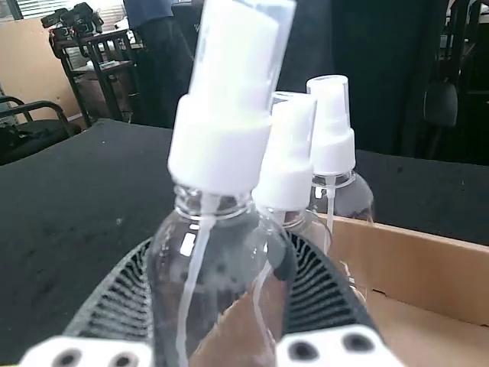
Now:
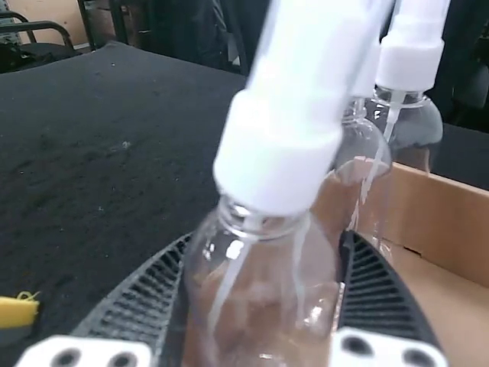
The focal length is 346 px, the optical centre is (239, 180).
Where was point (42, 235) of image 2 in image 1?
[50, 321]
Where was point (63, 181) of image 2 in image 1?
[65, 265]
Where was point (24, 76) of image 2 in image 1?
[22, 166]
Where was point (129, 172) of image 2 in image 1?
[124, 247]
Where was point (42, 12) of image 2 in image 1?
[36, 91]
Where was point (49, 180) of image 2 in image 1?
[52, 266]
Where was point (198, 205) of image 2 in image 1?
hidden
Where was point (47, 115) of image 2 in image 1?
[47, 202]
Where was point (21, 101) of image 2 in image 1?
[21, 191]
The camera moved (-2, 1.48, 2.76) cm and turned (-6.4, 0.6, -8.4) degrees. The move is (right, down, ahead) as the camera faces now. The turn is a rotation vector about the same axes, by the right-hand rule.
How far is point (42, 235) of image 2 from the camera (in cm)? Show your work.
Same point in image 1: (50, 321)
Lens distortion: small
Corrected for the turn = (50, 321) rotated by (6.4, -0.6, 8.4) degrees = (36, 250)
Shift in y = 250 - 235 = 15 px
Pixels from centre = 250 - 180 = 70 px
Depth = (focal length × move down - pixels from centre × move ahead) / shift = (346 × 1.48 - 70 × 2.76) / 15 = (512.08 - 193.2) / 15 = 318.88 / 15 = 21.3 cm
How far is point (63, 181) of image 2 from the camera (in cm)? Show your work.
Same point in image 1: (65, 265)
Lens distortion: small
Corrected for the turn = (65, 265) rotated by (6.4, -0.6, 8.4) degrees = (56, 199)
Shift in y = 199 - 181 = 18 px
Pixels from centre = 199 - 180 = 19 px
Depth = (focal length × move down - pixels from centre × move ahead) / shift = (346 × 1.48 - 19 × 2.76) / 18 = (512.08 - 52.44) / 18 = 459.64 / 18 = 25.5 cm
